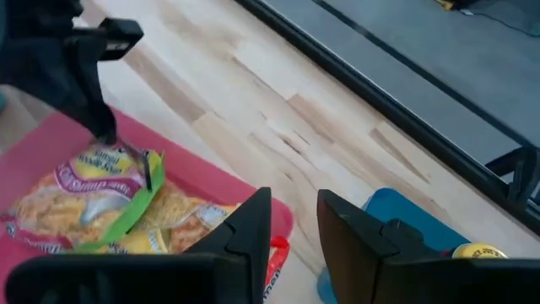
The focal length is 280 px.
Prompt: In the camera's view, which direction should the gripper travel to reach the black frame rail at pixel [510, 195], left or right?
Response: Right

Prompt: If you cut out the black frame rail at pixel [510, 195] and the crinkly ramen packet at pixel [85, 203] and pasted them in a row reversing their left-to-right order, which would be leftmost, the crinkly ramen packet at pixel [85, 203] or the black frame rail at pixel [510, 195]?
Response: The black frame rail

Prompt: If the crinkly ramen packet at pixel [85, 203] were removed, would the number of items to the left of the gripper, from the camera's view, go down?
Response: Yes

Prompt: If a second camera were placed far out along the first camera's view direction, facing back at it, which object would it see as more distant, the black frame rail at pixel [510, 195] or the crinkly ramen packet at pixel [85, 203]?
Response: The crinkly ramen packet

